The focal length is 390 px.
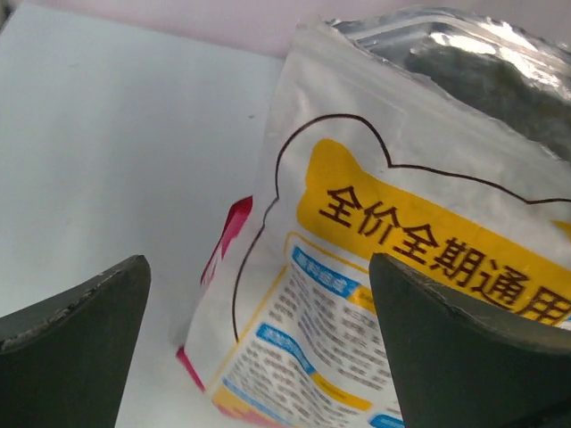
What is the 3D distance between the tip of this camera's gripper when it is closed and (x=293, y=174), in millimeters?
38

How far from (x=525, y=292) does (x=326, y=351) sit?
0.084 m

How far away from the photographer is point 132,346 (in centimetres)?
12.7

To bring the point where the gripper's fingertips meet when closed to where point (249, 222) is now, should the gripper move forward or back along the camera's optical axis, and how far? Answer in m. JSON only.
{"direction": "forward", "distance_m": 0.025}

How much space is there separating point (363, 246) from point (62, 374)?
0.110 meters

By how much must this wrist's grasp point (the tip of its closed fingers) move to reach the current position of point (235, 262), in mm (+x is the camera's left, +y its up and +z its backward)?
(14, -4, -37)

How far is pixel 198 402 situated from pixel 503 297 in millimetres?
261

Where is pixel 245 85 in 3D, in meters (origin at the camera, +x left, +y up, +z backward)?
(0.060, 0.190, -0.563)

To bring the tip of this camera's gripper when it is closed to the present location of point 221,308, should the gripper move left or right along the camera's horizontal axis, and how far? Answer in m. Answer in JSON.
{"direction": "left", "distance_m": 0.023}

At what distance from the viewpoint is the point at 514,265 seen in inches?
5.73

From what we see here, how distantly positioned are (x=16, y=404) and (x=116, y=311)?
4.7 cm

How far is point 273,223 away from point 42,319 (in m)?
0.101

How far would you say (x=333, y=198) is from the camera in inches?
5.91

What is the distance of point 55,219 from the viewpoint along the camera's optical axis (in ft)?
1.190

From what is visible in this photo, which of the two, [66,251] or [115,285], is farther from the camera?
[66,251]

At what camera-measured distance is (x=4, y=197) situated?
0.358m

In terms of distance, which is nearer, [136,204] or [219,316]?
[219,316]

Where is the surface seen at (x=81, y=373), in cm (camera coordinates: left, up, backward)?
(5.1, -3.9, -9.1)

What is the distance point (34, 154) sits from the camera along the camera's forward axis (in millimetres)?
392

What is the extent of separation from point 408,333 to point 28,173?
1.344ft

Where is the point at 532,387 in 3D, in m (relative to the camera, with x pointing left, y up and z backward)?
(-0.039, -0.028, -0.063)

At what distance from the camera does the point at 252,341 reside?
0.650 feet

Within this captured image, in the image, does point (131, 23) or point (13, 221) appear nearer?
point (13, 221)

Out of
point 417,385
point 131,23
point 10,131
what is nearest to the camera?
point 417,385

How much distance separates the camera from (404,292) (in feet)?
0.380

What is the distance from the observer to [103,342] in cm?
10.4

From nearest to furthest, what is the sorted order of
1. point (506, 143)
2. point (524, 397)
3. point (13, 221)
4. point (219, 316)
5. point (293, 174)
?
point (524, 397), point (506, 143), point (293, 174), point (219, 316), point (13, 221)
